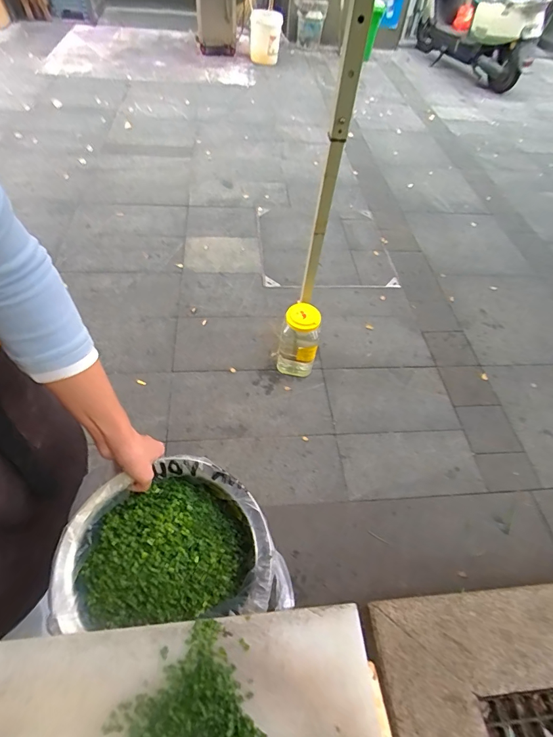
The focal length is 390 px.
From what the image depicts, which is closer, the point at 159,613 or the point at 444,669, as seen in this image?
the point at 159,613

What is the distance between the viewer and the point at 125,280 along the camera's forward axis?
1.761m

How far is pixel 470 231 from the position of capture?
2.021 metres

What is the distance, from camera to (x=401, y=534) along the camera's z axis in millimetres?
1162

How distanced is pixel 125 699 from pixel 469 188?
264.8 centimetres

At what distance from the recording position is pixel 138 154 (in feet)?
7.892

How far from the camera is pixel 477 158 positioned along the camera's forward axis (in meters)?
2.365

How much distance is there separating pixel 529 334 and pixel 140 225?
1.910m

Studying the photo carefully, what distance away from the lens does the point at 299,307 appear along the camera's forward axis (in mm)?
1311

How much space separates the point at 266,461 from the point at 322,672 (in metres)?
0.872

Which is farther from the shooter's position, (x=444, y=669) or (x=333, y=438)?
(x=333, y=438)

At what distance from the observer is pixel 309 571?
109.2 cm

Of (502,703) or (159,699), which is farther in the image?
(502,703)

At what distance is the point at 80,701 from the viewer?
388 millimetres

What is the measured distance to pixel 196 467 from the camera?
0.526m

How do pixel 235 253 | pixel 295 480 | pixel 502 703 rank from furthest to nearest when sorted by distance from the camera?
pixel 235 253 > pixel 295 480 > pixel 502 703

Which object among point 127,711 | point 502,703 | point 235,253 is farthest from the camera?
point 235,253

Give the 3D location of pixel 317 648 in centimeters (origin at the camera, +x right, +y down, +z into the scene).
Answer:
(4.5, 31.0, 42.8)

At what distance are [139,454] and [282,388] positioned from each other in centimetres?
99.2

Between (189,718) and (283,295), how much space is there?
150.4 centimetres

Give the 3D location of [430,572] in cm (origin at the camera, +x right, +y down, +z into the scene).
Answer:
(43.3, 57.4, 108.8)

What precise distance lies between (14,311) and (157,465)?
0.853 feet

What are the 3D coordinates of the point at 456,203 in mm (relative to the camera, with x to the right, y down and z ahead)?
(1020, -931, 2189)
